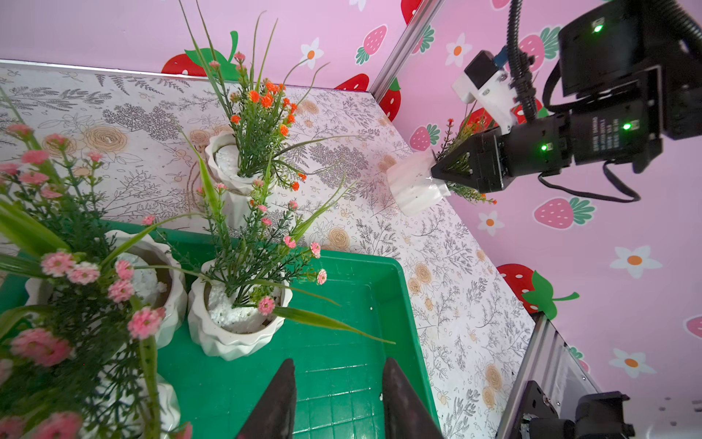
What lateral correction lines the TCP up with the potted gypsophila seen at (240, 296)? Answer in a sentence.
Taken left-right from the claw, the potted gypsophila seen at (240, 296) is located 3.5 inches to the left.
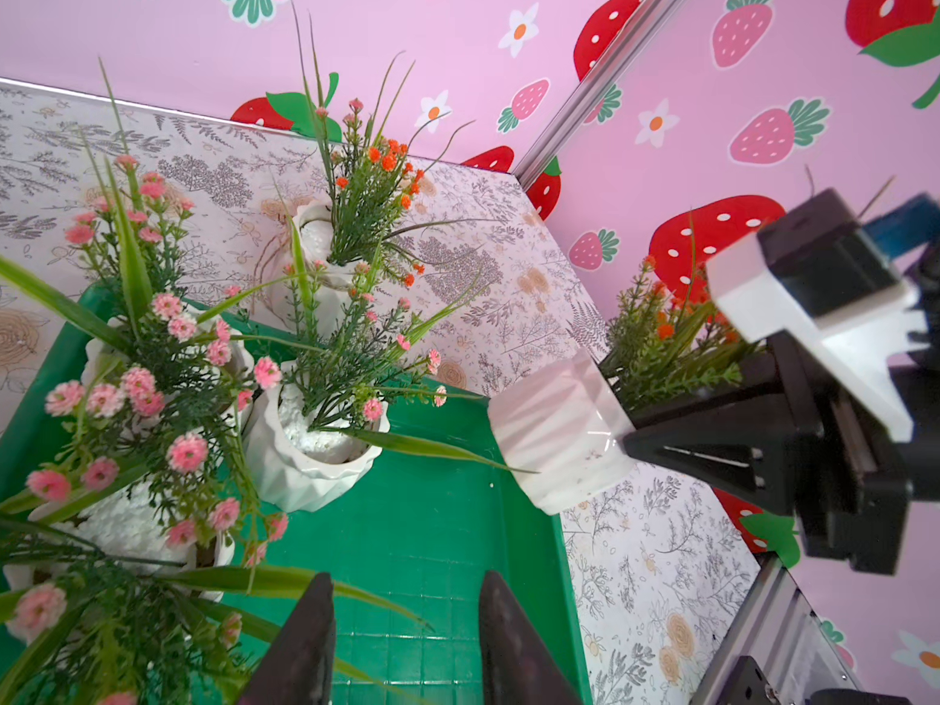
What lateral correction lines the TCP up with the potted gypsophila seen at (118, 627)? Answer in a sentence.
Taken left-right from the claw, the potted gypsophila seen at (118, 627) is located 3.7 inches to the left.
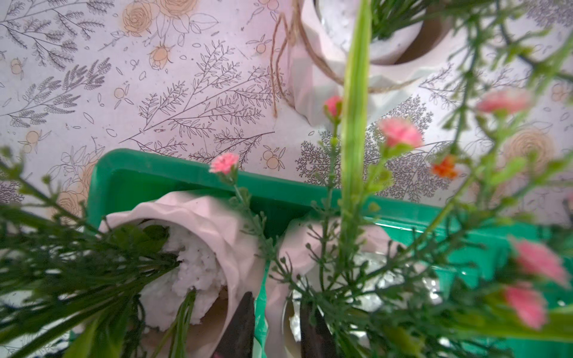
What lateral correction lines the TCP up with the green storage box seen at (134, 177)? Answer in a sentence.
Taken left-right from the claw, the green storage box seen at (134, 177) is located 3.5 inches to the left.
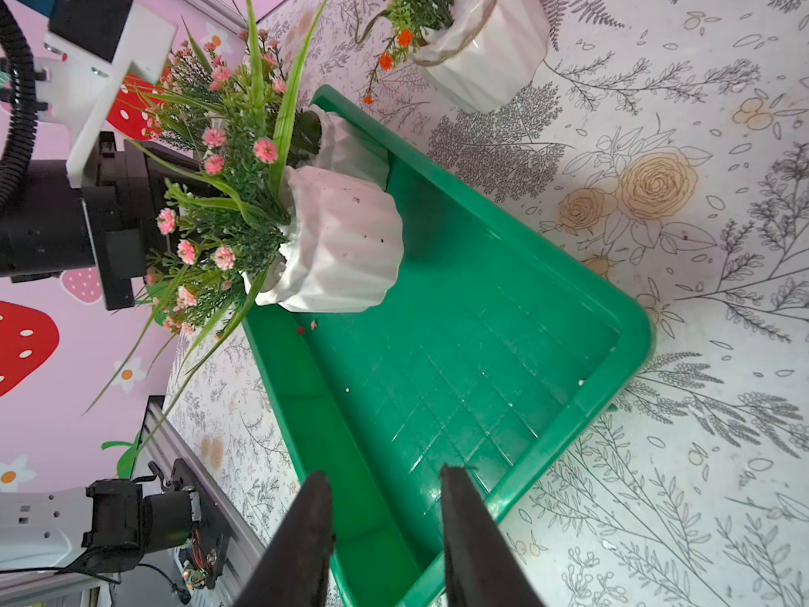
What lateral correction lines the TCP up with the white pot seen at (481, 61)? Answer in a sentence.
Taken left-right from the claw, the white pot seen at (481, 61) is located 2.6 inches to the right.
